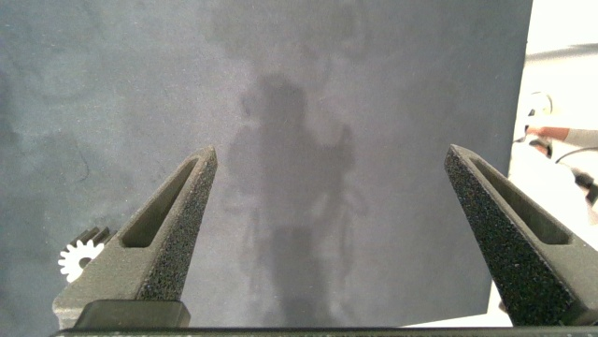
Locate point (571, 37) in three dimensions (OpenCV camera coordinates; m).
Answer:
(0.567, -0.277, 0.639)

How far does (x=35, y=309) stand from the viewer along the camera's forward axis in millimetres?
324

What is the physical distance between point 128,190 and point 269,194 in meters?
0.14

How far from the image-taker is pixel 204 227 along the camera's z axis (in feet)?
1.07

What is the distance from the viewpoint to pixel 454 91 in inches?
12.72

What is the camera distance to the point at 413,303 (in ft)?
1.27

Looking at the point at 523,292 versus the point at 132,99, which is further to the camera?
the point at 132,99

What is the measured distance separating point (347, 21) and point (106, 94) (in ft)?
0.78

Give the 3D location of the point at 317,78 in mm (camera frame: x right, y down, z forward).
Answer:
(14, -90, 302)

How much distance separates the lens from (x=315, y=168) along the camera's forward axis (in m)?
0.33

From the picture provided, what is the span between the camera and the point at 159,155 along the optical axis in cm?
30.1

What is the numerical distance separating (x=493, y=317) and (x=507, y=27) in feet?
1.21

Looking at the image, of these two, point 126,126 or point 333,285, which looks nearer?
point 126,126

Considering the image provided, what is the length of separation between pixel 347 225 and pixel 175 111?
0.715 feet

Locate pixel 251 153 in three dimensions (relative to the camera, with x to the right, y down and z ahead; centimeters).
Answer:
(-5.3, -1.6, 31.2)

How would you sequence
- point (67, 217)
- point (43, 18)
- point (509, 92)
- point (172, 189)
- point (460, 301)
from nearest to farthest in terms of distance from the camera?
point (172, 189), point (43, 18), point (67, 217), point (509, 92), point (460, 301)

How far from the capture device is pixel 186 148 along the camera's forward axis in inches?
11.91

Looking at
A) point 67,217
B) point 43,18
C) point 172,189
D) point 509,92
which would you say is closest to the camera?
point 172,189

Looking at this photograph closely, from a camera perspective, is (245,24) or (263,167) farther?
(263,167)

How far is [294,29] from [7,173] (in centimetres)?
30.6

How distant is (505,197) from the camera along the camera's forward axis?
0.10 meters

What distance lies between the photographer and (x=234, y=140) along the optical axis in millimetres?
307

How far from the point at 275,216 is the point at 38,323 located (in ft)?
0.92
